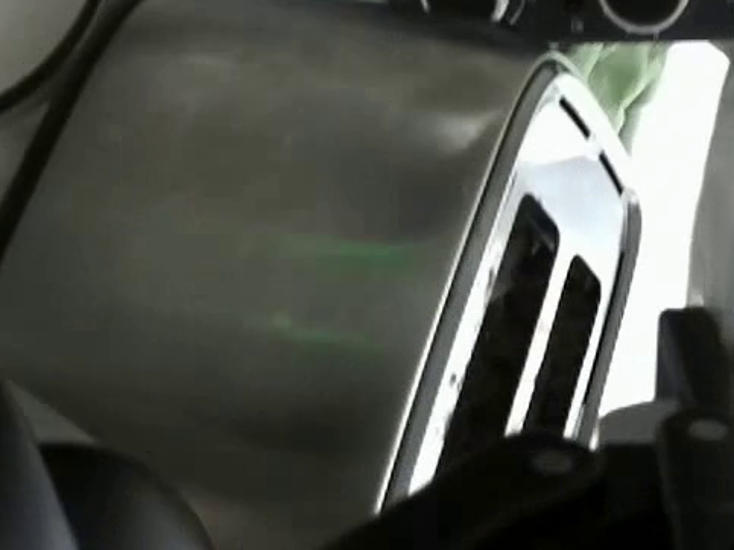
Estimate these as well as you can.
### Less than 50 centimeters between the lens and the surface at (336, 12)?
yes

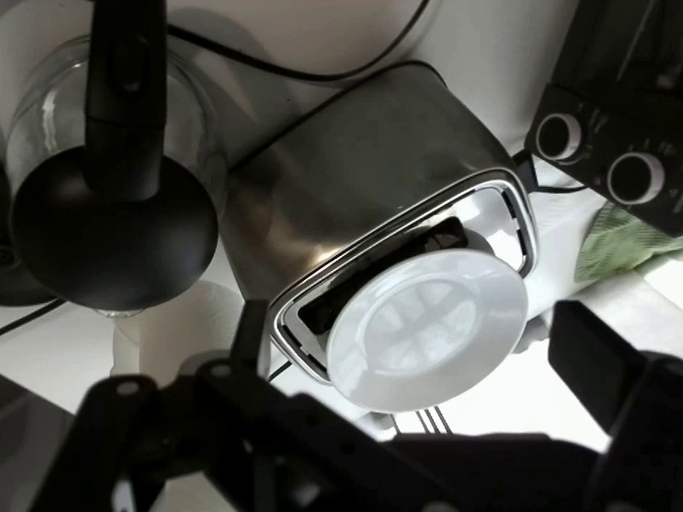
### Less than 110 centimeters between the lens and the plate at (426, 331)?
yes

